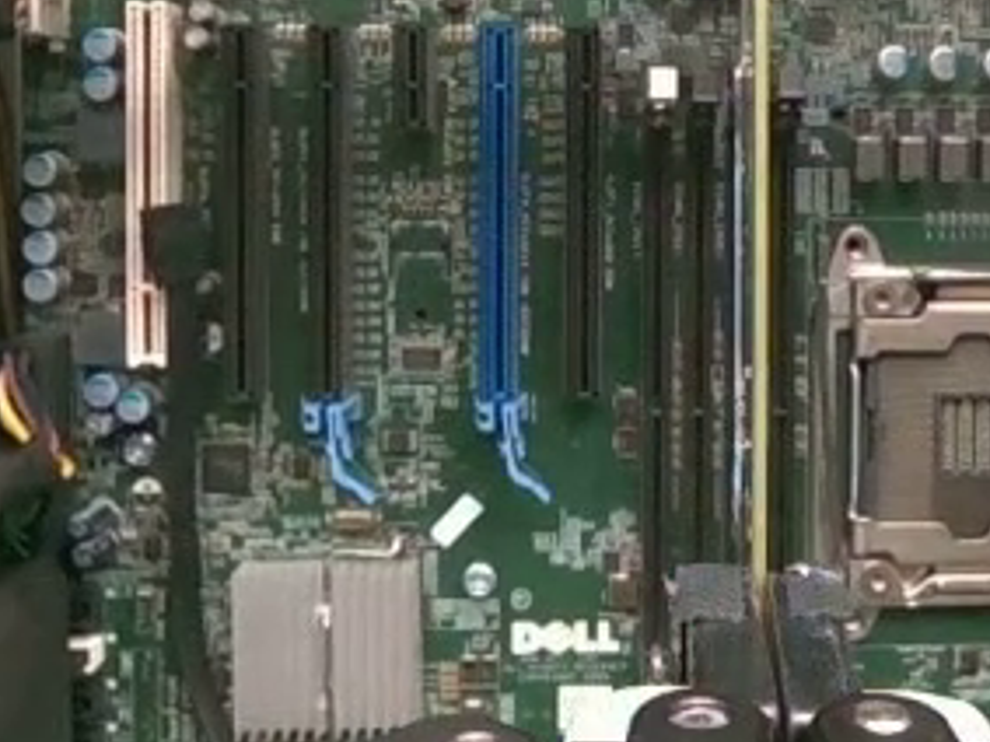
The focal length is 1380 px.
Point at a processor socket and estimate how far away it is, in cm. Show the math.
Pixel: (967, 379)
Endpoints: (964, 605), (969, 266)
Span in pixels = √((969 - 964)² + (605 - 266)²) = 339 px
Real span ≈ 8.4 cm
Depth = focal length · real span / span in pixels = 1380 · 8.4 / 339 = 34.2 cm
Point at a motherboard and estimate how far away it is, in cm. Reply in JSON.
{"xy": [680, 211], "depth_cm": 33.8}
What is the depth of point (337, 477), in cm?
32.2
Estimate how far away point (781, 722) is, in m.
0.123
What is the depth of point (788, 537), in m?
0.342
